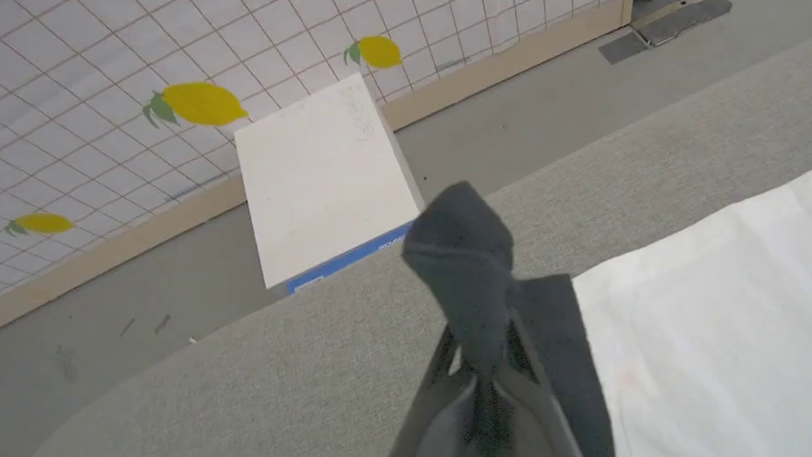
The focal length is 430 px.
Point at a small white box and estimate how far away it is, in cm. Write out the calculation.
Location: (334, 198)
Endpoints: (251, 218), (398, 146)
Span in the image = √((398 − 251)² + (218 − 146)²) = 164 px
Physical span ≈ 23.3 cm
Depth = focal length × physical span / span in the image = 430 × 23.3 / 164 = 61.1 cm
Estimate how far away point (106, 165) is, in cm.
63.5
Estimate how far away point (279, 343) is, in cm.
27.9
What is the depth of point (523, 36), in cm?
72.5
